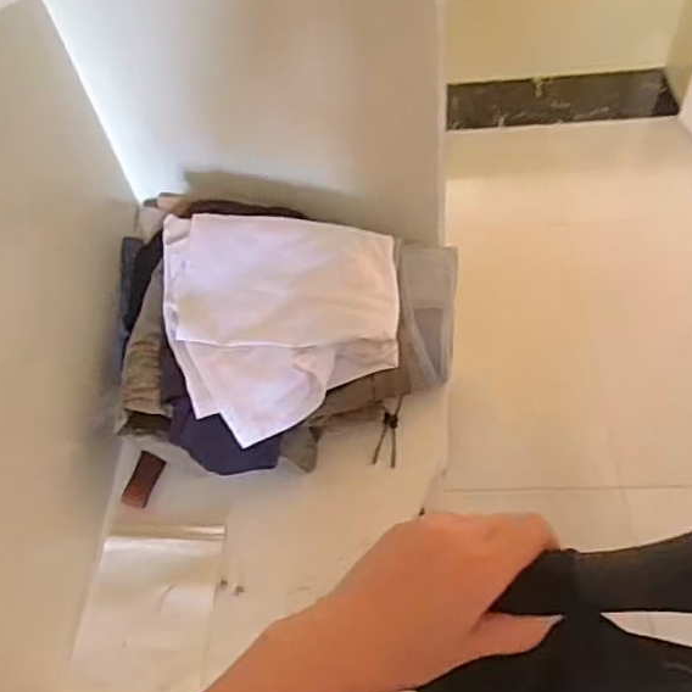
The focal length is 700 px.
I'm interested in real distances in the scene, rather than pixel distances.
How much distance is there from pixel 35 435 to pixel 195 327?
20.7cm

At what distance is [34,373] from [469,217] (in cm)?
183.7

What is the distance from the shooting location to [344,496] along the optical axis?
0.797 m

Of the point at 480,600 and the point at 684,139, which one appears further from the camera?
the point at 684,139

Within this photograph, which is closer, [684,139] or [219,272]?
[219,272]

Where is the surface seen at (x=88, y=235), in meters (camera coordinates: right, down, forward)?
(-0.306, -0.132, 0.831)

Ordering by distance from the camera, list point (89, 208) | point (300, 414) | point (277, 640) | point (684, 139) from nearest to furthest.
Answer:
point (277, 640) < point (300, 414) < point (89, 208) < point (684, 139)

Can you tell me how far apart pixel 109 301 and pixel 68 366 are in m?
0.096

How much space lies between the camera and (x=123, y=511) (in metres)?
0.798

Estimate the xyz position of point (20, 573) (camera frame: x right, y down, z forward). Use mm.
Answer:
(-337, 234, 741)

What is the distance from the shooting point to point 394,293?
2.629 ft

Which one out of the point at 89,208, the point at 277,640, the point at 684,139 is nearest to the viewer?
the point at 277,640

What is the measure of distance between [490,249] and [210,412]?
1763mm

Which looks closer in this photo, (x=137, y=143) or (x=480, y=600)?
(x=480, y=600)

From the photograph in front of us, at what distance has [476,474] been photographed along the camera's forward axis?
5.272 ft

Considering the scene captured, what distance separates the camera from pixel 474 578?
1.171 ft

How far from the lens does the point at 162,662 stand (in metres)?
0.716

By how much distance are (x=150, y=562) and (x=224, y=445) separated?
0.516 ft

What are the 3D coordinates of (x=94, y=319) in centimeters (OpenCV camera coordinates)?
(-30.0, -3.2, 84.0)

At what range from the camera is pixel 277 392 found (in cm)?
74.4

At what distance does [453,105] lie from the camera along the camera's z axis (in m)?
2.581

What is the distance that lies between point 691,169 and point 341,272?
1.764m

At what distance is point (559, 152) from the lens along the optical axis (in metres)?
2.204
